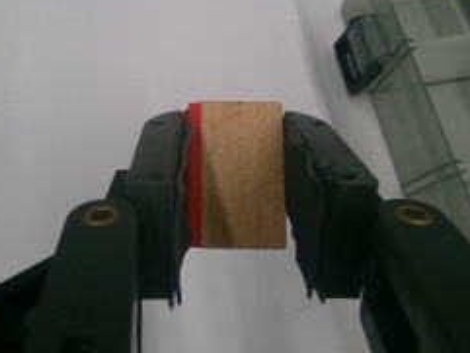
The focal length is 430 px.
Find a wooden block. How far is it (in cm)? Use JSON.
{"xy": [235, 162], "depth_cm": 8.7}
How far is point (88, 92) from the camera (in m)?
0.194
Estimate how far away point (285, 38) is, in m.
0.208
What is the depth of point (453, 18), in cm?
21.3
